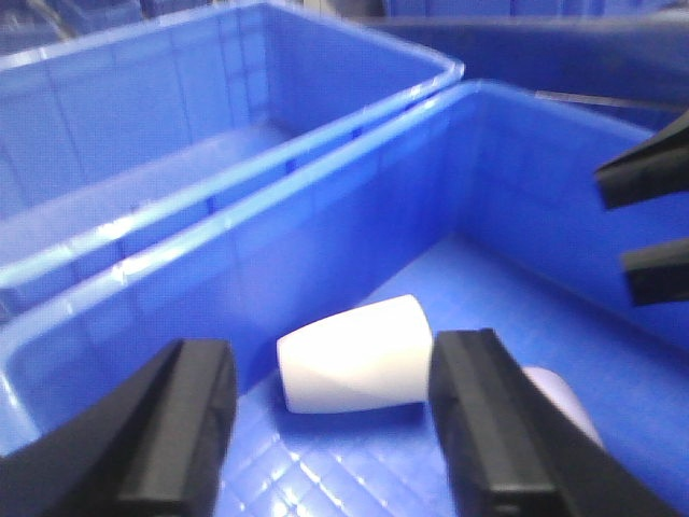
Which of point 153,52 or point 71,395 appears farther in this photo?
point 153,52

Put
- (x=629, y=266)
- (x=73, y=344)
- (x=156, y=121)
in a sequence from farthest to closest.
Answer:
(x=156, y=121) > (x=73, y=344) > (x=629, y=266)

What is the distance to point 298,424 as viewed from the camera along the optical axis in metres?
0.38

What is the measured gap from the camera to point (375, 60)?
1.822ft

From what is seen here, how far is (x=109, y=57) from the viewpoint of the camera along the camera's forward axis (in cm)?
55.7

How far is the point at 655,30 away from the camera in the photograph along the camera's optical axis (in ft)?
1.49

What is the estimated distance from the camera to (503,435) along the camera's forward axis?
0.262 ft

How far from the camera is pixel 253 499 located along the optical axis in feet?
1.12

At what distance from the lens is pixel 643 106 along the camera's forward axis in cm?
48.9

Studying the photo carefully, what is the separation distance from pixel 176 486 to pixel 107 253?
258mm

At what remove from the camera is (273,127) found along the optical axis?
72.1 cm

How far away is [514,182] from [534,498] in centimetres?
42.8

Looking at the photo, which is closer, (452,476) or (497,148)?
(452,476)

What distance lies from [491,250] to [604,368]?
14.9 cm

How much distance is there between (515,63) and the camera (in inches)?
21.86

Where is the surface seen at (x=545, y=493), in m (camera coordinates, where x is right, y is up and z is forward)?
(0.027, -0.034, 0.069)

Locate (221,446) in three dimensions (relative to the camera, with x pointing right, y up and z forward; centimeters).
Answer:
(-2.1, -4.0, 10.1)

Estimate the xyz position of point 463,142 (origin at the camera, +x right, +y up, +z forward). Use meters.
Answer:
(0.114, 0.079, 0.471)

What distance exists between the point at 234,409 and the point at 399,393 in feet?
0.85

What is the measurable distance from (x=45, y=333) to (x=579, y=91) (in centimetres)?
50.0

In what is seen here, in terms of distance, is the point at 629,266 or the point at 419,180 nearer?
the point at 629,266

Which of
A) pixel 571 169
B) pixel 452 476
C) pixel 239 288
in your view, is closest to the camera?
pixel 452 476

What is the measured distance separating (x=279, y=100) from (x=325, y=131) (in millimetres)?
335
